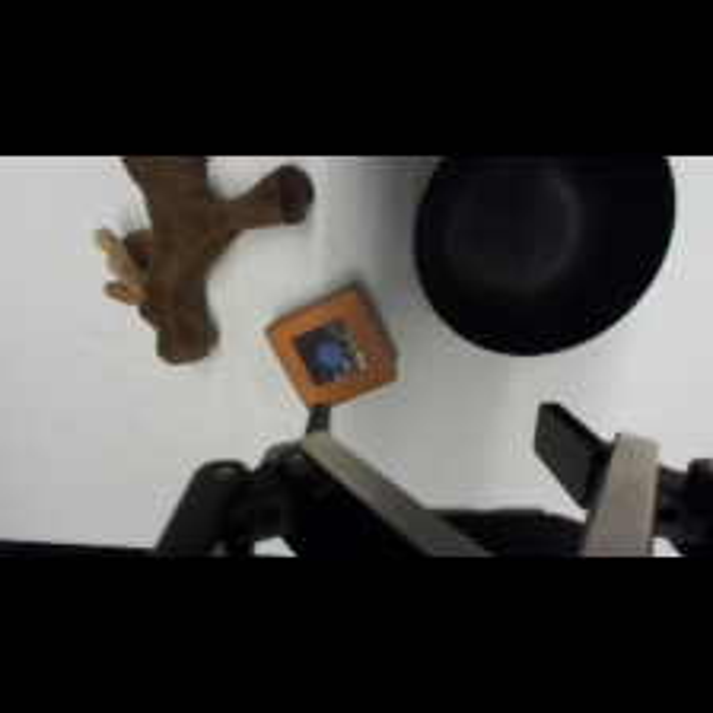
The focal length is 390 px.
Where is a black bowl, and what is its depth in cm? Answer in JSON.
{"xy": [545, 246], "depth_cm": 33.4}
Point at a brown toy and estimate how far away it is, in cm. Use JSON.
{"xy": [189, 246], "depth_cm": 30.1}
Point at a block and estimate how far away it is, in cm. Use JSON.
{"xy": [329, 351], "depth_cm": 33.9}
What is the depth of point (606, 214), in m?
0.314
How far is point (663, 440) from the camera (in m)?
0.386
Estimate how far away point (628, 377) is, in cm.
36.8
